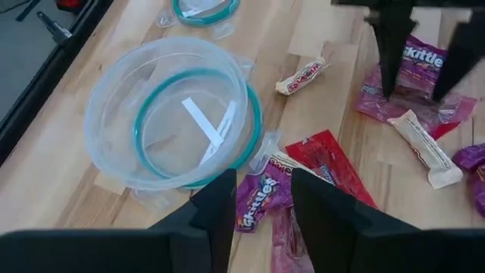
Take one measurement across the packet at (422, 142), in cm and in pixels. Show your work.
Actual span ≈ 8.5 cm
Edge pixels: (404, 114), (450, 184)
Apparent span = sqrt((450 - 404)^2 + (184 - 114)^2) = 84 px
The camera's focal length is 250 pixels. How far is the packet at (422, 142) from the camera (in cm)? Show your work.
Depth = focal length * actual span / apparent span = 250 * 8.5 / 84 = 25.3 cm
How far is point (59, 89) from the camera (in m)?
0.372
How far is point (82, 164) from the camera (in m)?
0.325
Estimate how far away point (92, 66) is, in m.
0.379
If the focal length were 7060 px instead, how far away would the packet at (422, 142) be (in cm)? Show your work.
Depth = focal length * actual span / apparent span = 7060 * 8.5 / 84 = 714.4 cm
